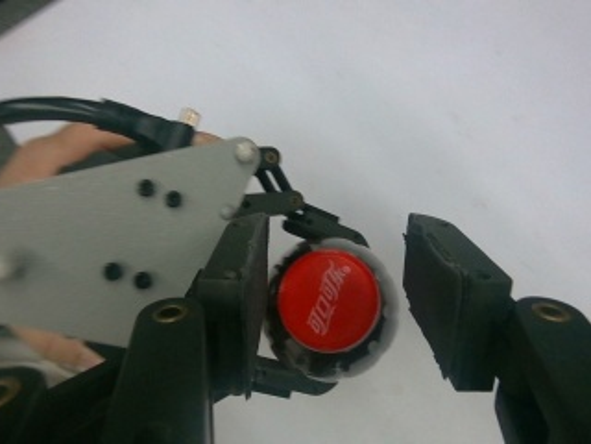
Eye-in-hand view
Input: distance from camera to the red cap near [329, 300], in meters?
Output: Maybe 0.10 m.
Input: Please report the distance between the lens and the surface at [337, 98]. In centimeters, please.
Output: It's roughly 34 cm from the lens.
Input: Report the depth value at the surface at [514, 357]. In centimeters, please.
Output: The camera is 7 cm from the surface at [514, 357].
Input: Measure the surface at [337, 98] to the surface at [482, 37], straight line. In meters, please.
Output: About 0.14 m apart.
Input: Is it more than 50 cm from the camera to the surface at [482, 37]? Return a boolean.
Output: false
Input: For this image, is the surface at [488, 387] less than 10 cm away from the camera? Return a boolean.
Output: true
